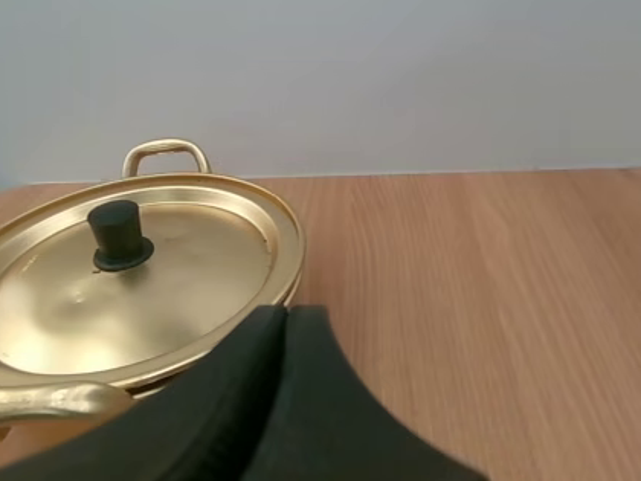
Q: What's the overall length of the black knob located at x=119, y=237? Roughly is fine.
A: about 3 cm
